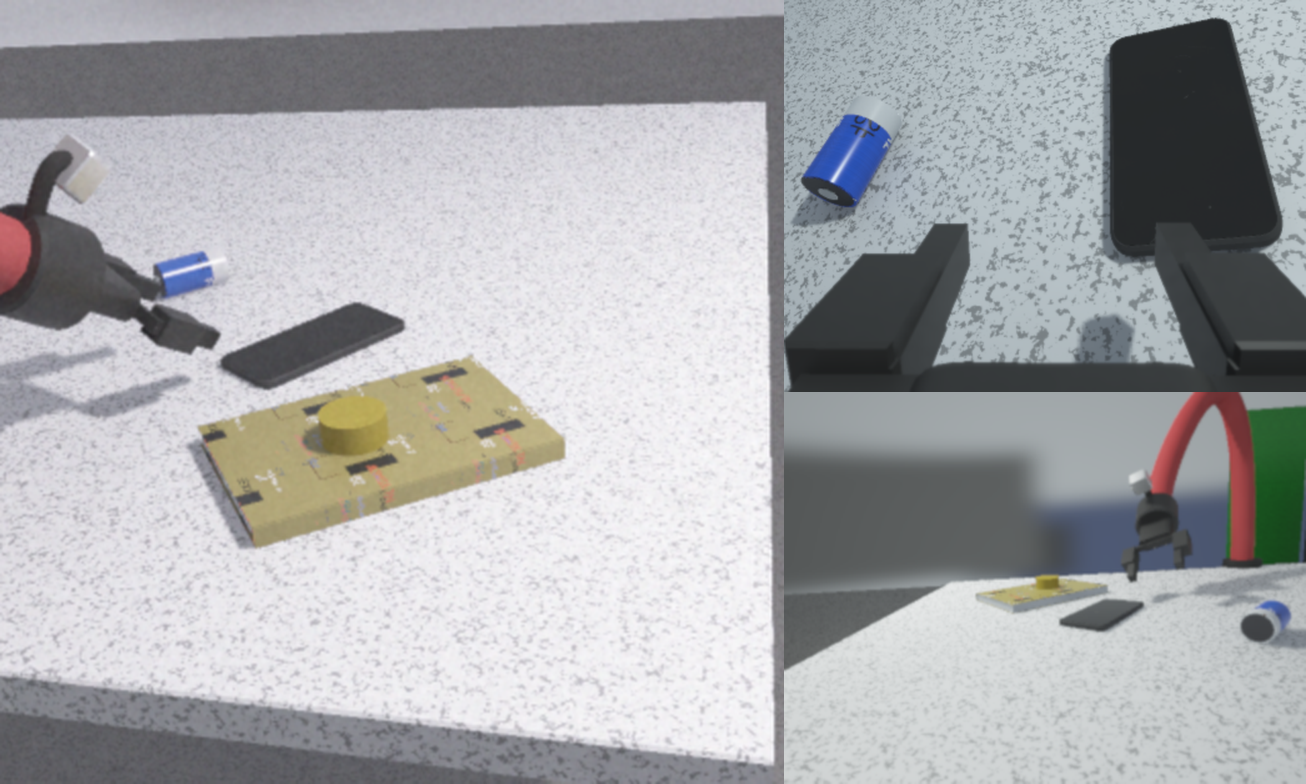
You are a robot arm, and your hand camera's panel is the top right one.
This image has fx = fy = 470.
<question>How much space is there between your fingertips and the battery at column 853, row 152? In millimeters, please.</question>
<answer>about 161 mm</answer>
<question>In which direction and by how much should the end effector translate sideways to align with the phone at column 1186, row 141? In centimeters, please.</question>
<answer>5.9 cm to the right</answer>
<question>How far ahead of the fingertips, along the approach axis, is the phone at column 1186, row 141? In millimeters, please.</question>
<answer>about 68 mm</answer>
